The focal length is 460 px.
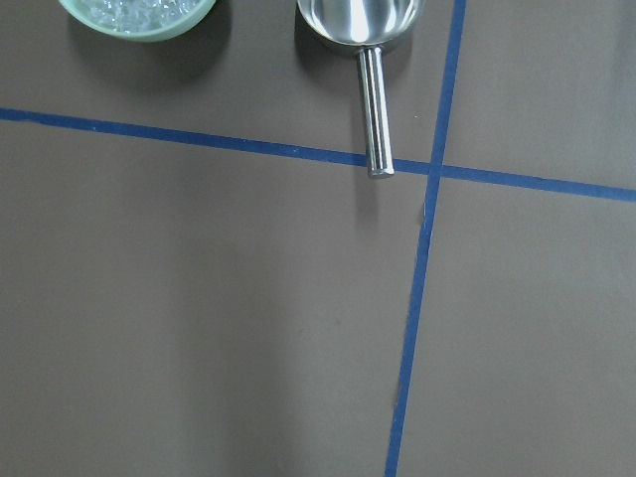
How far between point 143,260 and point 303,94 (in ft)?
0.64

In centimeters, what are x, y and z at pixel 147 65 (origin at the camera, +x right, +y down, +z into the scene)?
(-14.2, -14.3, 38.1)

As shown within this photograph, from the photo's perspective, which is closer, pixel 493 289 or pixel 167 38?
pixel 167 38

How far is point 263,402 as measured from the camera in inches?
15.48

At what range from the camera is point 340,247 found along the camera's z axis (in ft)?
1.26

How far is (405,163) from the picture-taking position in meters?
0.38

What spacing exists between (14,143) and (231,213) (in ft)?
0.63

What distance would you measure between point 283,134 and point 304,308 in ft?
0.48

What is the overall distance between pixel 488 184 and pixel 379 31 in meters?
0.15

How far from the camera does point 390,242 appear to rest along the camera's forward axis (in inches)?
15.14

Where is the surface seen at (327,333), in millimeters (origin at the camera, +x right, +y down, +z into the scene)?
(7, 82, 389)

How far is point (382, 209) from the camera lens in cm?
38.3

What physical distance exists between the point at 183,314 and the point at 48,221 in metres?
0.14

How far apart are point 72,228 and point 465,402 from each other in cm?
36.5

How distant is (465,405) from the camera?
0.39 meters

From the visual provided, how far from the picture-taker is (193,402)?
1.295 ft

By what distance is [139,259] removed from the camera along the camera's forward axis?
390 mm

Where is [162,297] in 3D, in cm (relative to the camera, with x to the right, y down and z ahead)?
(-13.3, 5.2, 39.1)

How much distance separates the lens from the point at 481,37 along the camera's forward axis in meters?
0.38

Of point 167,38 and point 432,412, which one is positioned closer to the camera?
point 167,38

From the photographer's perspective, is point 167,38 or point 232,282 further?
point 232,282
